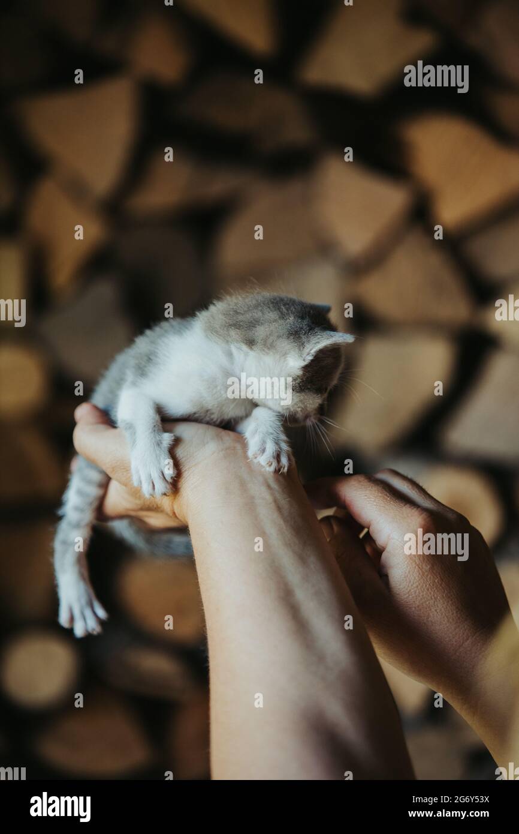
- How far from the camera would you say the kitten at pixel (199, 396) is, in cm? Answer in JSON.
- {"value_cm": 42.9}
